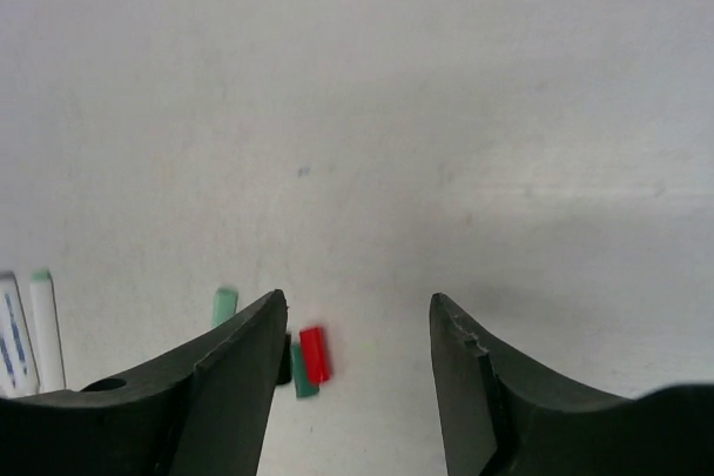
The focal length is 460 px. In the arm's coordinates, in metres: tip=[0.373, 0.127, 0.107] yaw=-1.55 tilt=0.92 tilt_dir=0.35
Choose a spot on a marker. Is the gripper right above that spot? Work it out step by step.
Marker: pixel (42, 293)
Where the gripper would land: (434, 281)
Offset right in the image ~ -0.299 m
Offset up in the image ~ -0.022 m
Image right, in the arm's axes = (cos(yaw), sin(yaw)) = (cos(-1.55), sin(-1.55)) = (0.021, -1.000)
Image up, in the arm's axes = (-sin(yaw), cos(yaw)) = (1.000, 0.021)
Move = offset right * image right + offset up * image up = -0.299 * (0.021, -1.000) + (-0.022) * (1.000, 0.021) = (-0.028, 0.299) m
Goal = tip + move = (0.373, 0.127) + (-0.028, 0.299) = (0.345, 0.426) m
Distance to move = sqrt((-0.028)**2 + 0.299**2) = 0.300 m
Lined up (within 0.02 m)? 0.300 >= 0.02, so no
